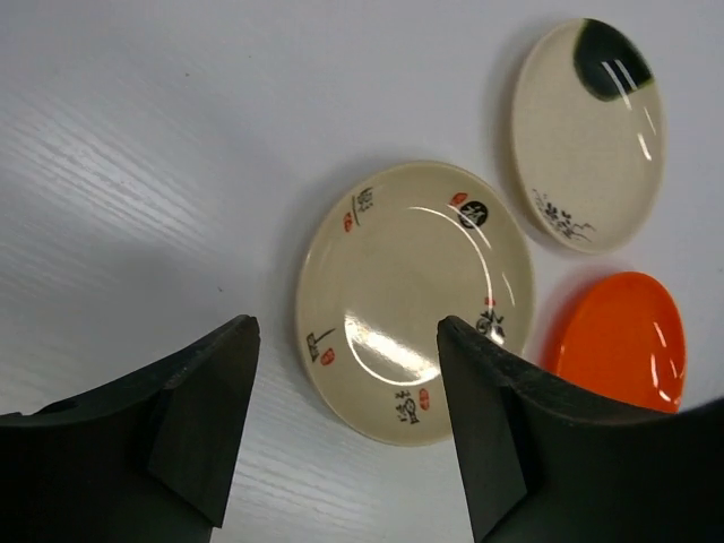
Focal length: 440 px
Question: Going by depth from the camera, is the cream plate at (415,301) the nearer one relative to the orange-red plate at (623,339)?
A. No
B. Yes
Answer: B

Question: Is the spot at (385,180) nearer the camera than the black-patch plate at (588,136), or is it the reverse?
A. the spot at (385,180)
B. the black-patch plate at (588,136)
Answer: A

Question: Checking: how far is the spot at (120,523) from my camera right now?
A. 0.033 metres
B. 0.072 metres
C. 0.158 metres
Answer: B

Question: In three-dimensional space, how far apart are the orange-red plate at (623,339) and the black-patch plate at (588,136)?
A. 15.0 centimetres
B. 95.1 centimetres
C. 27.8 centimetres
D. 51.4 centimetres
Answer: A

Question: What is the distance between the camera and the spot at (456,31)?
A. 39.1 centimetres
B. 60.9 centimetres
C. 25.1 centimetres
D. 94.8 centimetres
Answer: C

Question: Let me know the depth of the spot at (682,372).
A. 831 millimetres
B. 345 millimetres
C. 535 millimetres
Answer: B

